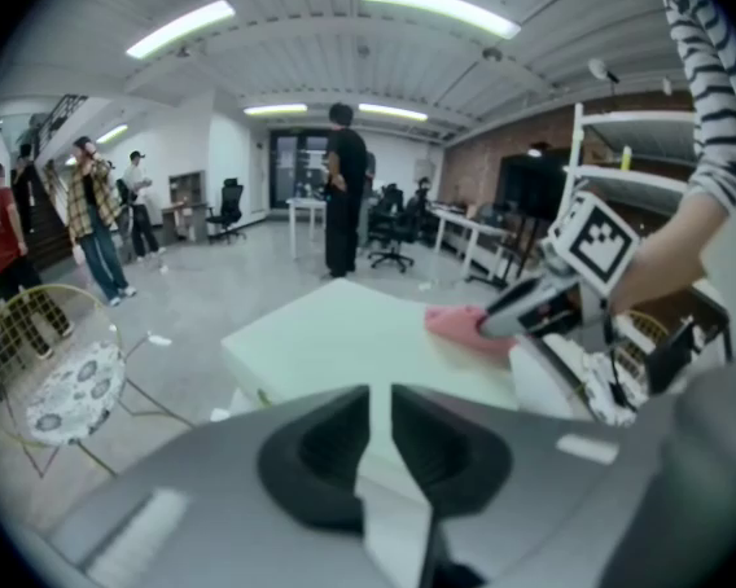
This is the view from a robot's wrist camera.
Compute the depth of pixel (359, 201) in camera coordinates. 170 centimeters from the camera.
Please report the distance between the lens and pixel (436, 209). Depth: 378 centimeters.
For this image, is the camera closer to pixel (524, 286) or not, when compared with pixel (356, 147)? Yes
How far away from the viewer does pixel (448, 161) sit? Around 403 centimeters.
